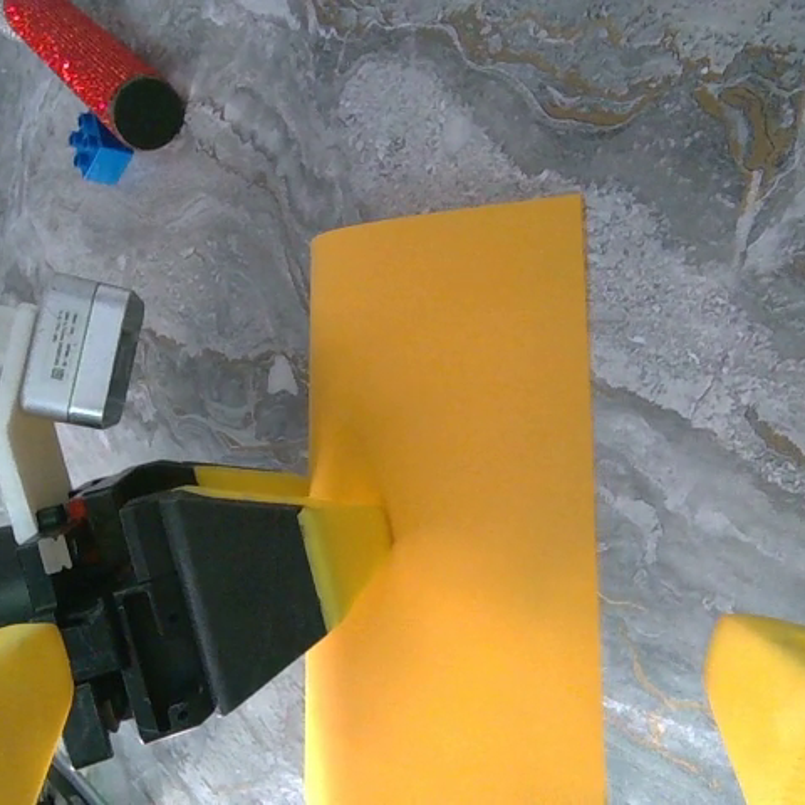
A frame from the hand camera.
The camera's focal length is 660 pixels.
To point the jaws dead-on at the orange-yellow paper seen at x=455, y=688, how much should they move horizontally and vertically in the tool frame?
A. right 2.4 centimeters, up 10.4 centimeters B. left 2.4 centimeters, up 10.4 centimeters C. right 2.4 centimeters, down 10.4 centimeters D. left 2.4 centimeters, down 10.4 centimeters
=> C
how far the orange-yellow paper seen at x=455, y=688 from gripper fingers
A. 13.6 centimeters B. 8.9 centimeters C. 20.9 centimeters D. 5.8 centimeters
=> A
